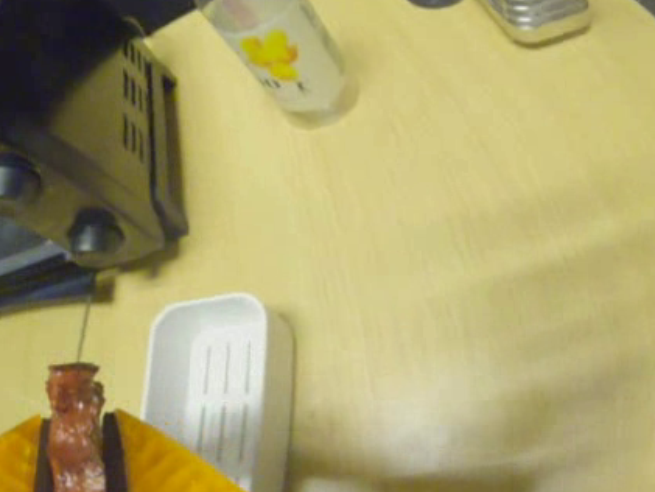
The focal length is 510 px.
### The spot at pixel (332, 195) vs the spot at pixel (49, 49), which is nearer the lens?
The spot at pixel (49, 49)

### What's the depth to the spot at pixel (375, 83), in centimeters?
36.0 cm

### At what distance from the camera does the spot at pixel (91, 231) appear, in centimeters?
25.8 cm

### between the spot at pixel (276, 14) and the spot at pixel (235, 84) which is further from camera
The spot at pixel (235, 84)

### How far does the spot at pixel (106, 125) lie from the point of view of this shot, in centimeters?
27.8 cm

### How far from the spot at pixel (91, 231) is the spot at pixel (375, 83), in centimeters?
23.9 cm

